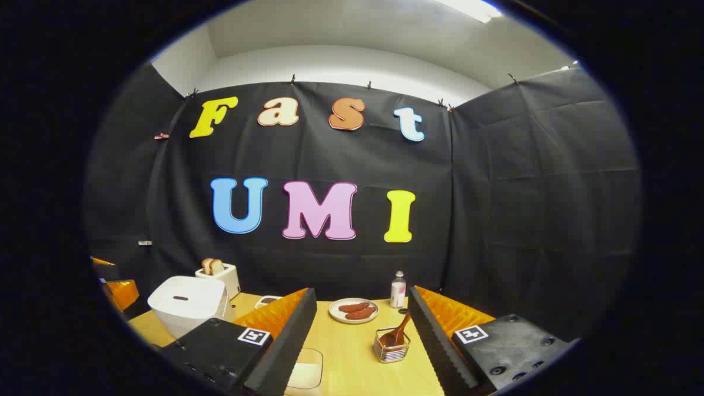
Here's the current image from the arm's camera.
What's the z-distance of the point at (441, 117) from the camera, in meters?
1.167 meters.
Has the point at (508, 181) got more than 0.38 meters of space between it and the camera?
Yes.
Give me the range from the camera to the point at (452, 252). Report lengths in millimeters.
995 millimeters.
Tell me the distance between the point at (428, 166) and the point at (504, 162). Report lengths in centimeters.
47.3 centimeters.
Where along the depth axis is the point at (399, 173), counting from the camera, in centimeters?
101.7 centimeters.
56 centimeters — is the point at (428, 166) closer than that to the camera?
No.
